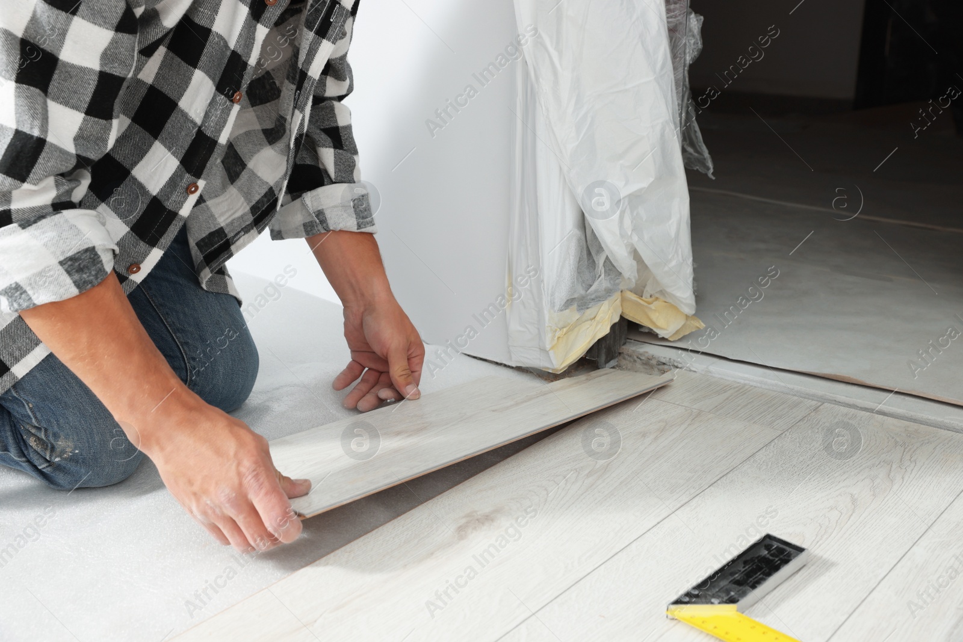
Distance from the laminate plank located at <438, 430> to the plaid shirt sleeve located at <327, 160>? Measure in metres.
approx. 0.34 m
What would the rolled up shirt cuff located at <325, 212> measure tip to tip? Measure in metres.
approx. 0.12 m
